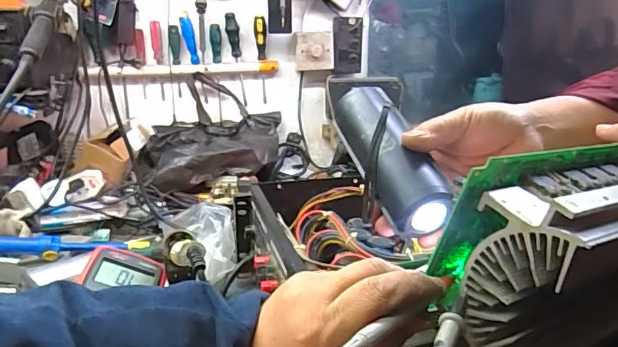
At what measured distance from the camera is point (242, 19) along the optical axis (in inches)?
43.62

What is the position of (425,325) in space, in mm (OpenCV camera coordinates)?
(69, 90, 285)

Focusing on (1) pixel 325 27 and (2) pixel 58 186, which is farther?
(1) pixel 325 27

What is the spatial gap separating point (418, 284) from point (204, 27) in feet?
3.165

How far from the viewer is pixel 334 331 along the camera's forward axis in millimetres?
257

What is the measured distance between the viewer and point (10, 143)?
1.070m

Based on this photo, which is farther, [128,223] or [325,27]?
[325,27]

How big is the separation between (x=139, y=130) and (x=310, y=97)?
0.413m

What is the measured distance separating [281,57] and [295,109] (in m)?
0.130

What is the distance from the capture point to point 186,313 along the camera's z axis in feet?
0.994

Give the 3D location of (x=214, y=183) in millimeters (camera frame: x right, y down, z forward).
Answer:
(-203, 22, 1032)

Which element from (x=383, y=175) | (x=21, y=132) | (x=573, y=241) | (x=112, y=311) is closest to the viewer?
(x=573, y=241)

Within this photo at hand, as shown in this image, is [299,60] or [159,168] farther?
[299,60]

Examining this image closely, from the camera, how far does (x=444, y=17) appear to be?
120.5cm

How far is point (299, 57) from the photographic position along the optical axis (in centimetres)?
115.0

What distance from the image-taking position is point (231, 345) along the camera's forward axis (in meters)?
0.280

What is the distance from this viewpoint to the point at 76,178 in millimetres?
929

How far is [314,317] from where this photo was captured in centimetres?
26.3

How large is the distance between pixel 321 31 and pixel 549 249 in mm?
1001

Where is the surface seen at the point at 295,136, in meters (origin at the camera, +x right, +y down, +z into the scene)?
(-0.032, -0.090, 1.185)

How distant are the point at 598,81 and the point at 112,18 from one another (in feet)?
3.041

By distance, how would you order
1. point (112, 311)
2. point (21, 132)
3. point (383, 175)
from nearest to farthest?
point (112, 311)
point (383, 175)
point (21, 132)

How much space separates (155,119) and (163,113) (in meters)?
0.021
